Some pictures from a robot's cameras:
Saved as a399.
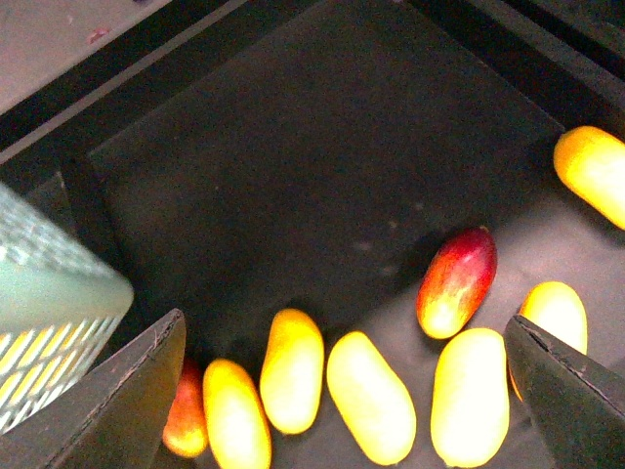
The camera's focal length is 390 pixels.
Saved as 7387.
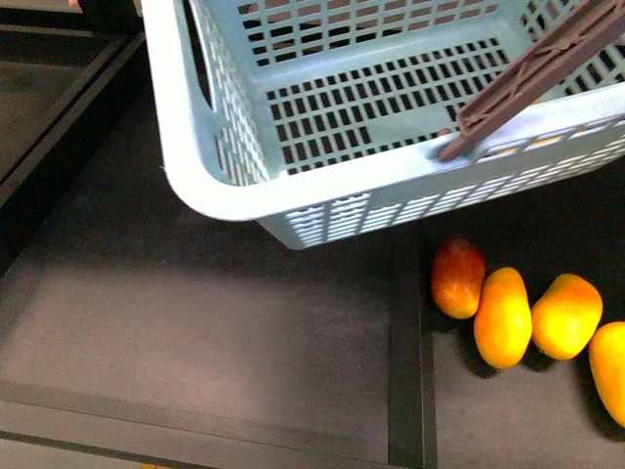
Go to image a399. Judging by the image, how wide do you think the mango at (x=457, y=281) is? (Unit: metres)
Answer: 0.059
